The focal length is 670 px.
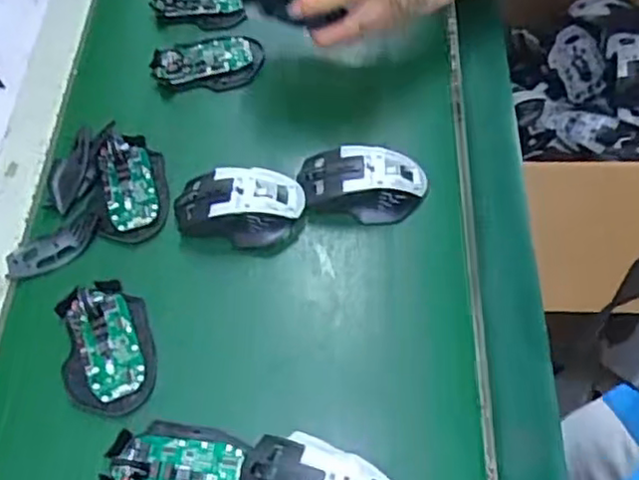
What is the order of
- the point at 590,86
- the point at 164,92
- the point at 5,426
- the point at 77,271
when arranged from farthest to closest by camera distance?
the point at 590,86 → the point at 164,92 → the point at 77,271 → the point at 5,426

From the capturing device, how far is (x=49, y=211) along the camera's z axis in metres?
0.62

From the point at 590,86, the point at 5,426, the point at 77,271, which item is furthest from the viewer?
the point at 590,86

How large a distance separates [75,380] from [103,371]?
2.3cm

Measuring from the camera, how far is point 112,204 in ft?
2.03

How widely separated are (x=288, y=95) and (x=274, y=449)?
14.91 inches

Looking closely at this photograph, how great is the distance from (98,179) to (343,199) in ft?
0.77

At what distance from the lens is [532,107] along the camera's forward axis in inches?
37.42

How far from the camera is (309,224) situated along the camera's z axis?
607mm

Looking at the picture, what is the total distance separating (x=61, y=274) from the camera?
0.59 meters

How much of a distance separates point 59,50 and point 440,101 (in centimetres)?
42.1

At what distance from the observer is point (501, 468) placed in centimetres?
49.3

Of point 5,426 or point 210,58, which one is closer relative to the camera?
point 5,426

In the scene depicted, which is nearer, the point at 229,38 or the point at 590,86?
the point at 229,38

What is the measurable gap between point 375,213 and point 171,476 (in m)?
0.28

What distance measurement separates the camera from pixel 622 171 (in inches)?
30.32

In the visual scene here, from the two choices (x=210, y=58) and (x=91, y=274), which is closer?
(x=91, y=274)

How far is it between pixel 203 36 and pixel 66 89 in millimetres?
155

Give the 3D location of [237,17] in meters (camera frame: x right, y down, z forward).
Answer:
(-0.089, -0.242, 0.727)

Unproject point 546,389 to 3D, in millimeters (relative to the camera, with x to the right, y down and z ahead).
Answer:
(179, 118, 525)

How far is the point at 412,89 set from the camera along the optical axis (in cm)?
71.2

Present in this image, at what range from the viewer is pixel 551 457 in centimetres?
49.8

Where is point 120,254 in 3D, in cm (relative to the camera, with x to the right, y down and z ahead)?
(-17.8, 1.3, 59.9)
